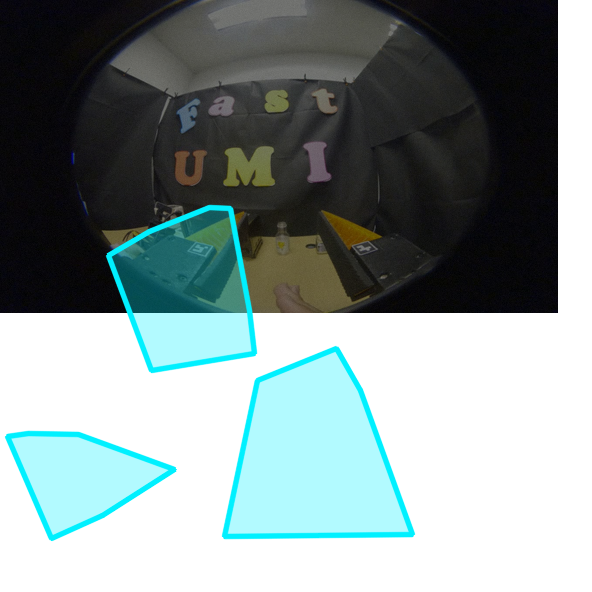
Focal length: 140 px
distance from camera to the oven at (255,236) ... 52.9 cm
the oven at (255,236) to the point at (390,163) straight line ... 89.7 cm
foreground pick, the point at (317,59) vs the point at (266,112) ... the point at (266,112)
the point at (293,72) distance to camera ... 134.0 cm
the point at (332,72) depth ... 131.3 cm
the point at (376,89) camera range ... 72.4 cm
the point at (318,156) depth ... 90.2 cm
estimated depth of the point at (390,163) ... 68.1 cm
